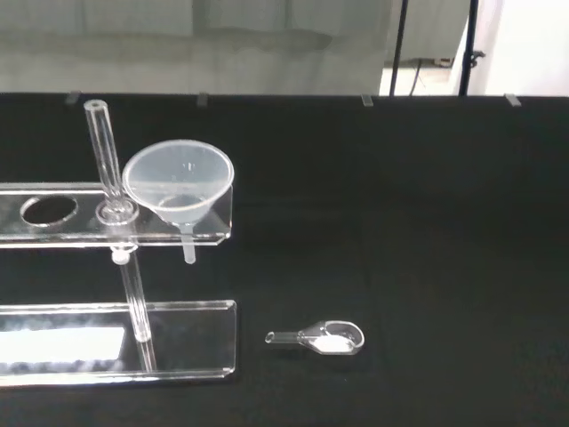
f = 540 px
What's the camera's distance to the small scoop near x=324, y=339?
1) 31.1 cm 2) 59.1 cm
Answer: 2)
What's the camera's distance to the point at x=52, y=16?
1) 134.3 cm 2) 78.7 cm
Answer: 1)
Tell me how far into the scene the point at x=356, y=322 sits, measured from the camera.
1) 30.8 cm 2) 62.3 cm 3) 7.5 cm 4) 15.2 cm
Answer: 2)
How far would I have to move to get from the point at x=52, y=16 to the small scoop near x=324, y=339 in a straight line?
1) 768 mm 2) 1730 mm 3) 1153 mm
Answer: 3)
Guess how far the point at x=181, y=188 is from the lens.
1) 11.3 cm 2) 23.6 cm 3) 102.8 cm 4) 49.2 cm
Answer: 4)
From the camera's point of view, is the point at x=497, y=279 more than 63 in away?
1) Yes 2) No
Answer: 2)
